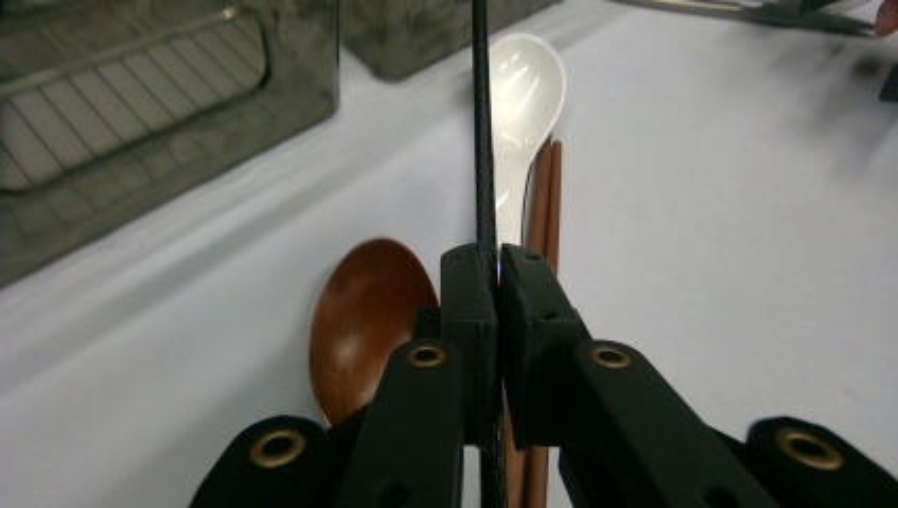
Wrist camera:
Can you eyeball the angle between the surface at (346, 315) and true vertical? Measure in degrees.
approx. 76°
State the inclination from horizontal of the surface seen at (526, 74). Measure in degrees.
approx. 14°
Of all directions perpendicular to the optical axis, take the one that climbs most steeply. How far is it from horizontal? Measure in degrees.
approx. 31°
